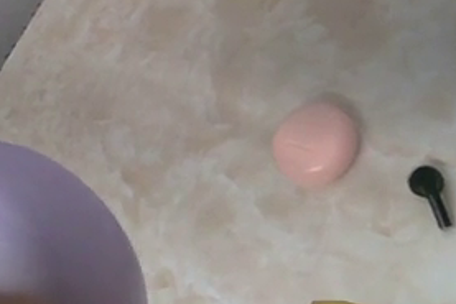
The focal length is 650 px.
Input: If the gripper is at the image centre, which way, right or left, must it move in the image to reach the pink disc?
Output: Right.
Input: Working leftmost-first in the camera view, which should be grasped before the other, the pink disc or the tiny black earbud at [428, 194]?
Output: The pink disc.
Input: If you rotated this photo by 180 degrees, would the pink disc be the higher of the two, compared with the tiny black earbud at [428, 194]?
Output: No.
